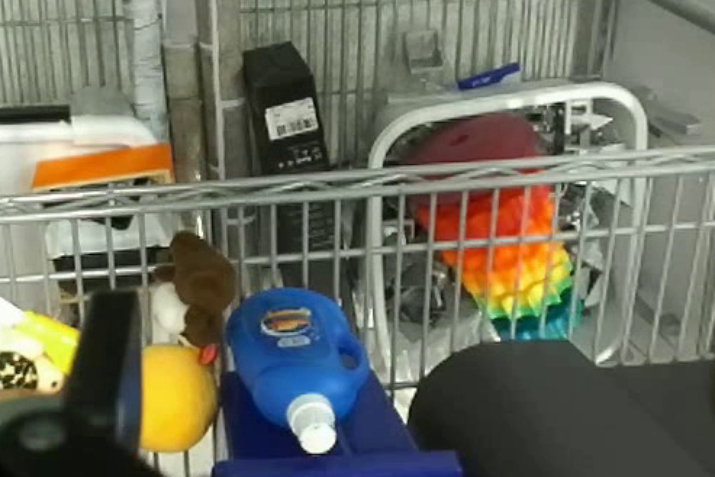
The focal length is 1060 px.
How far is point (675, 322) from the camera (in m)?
1.116
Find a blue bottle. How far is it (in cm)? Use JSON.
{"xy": [299, 358], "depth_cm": 59.6}
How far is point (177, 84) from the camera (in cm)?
116.0
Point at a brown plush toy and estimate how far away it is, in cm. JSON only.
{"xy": [196, 290], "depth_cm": 62.2}
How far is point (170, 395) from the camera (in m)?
0.624
